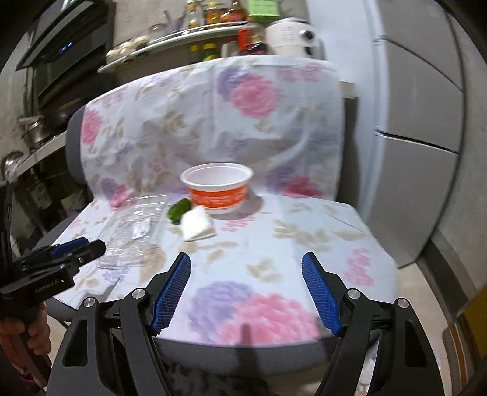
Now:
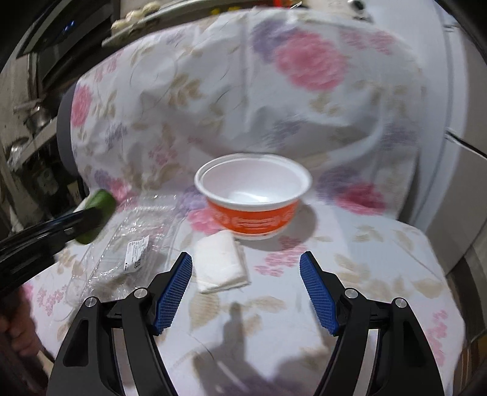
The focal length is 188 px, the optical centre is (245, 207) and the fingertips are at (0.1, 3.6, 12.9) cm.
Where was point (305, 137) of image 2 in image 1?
[252, 149]
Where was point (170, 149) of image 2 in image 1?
[163, 161]
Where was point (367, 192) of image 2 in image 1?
[304, 183]
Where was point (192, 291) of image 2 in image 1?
[180, 242]
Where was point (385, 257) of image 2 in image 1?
[312, 219]
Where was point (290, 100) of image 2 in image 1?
[241, 125]
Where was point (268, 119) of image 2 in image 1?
[227, 139]
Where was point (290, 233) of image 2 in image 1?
[243, 211]
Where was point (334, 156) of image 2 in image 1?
[275, 160]
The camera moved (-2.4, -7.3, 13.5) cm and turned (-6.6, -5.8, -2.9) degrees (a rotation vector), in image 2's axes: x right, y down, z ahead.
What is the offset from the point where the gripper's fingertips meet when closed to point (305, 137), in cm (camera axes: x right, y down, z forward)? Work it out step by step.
Same point in image 1: (252, 149)
Lens distortion: too large to triangulate
Depth by eye ≈ 25.5 cm
Right of the camera ≈ 9.0 cm
Down from the camera ≈ -10.4 cm
From the fingertips = (right, down, depth) - fingertips = (9.0, -10.4, 25.5) - (0.1, 3.6, 12.9) = (8.9, -14.0, 12.6) cm
Between the fingers? no
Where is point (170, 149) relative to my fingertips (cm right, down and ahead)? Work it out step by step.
Same point in image 1: (163, 161)
Lens distortion: too large to triangulate
Depth by eye ≈ 29.1 cm
Right of the camera ≈ -12.8 cm
Down from the camera ≈ -10.0 cm
From the fingertips = (right, down, depth) - fingertips = (-12.8, -10.0, 29.1) - (0.1, 3.6, 12.9) = (-12.9, -13.6, 16.2) cm
Between the fingers? no
